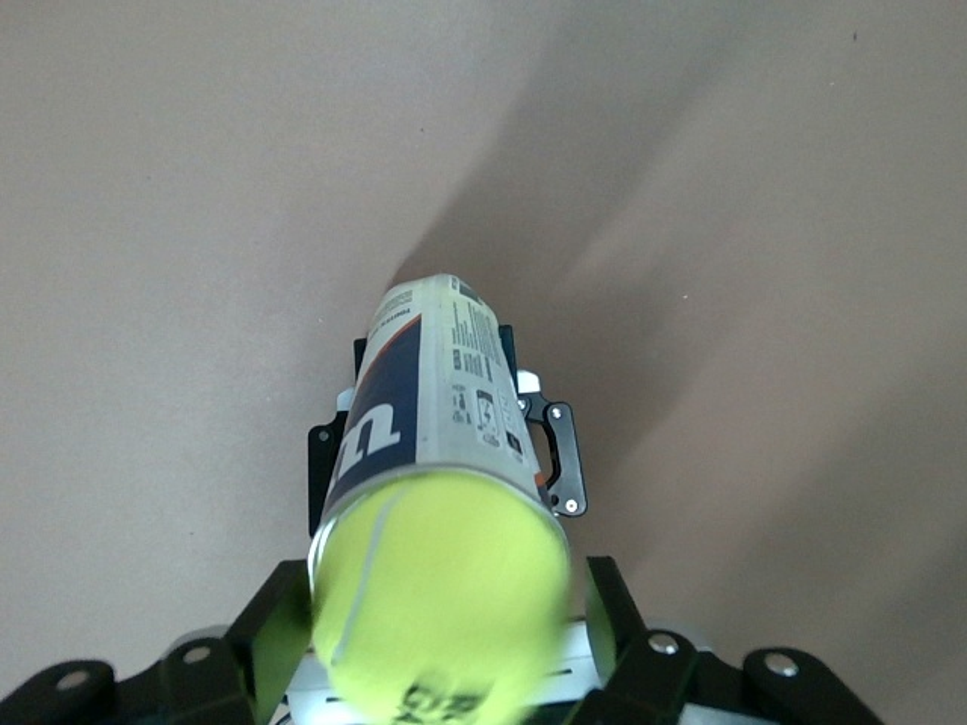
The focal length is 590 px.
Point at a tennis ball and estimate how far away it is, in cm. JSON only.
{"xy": [444, 574], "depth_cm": 12.7}
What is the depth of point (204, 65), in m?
0.285
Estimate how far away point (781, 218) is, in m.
0.346
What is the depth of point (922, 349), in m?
0.396
